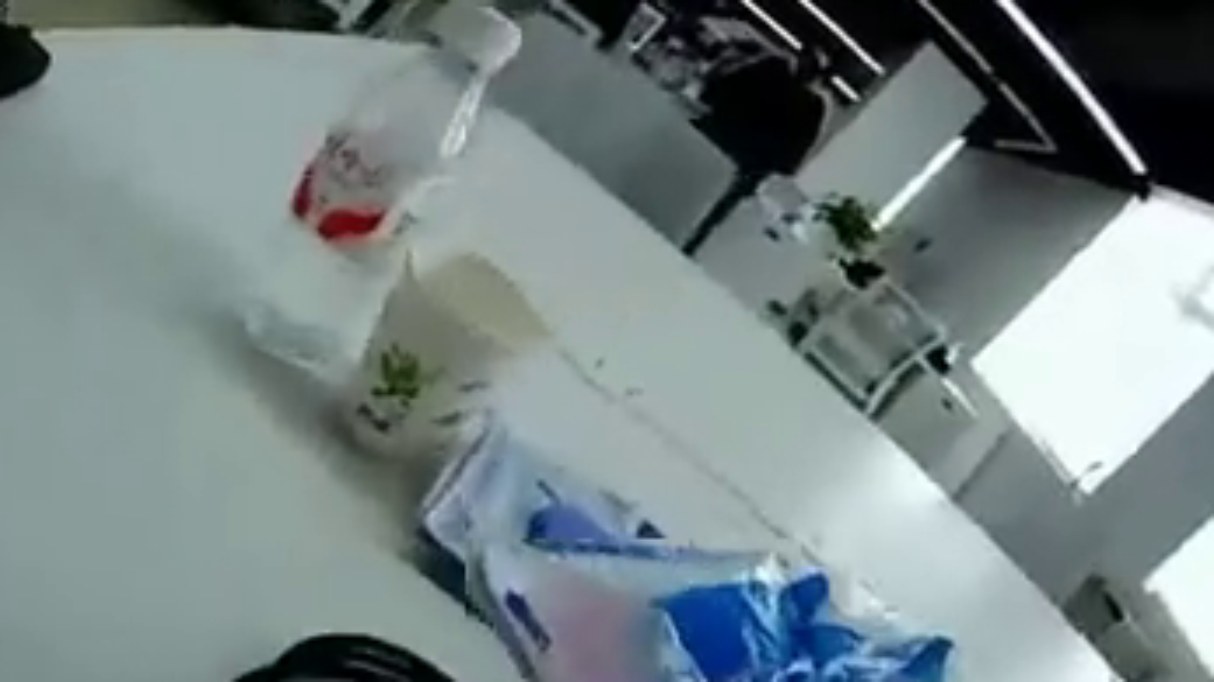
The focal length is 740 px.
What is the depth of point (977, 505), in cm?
149.6
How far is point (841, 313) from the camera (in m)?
3.274
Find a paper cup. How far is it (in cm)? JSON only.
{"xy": [435, 393], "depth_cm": 29.2}
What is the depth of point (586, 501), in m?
0.387
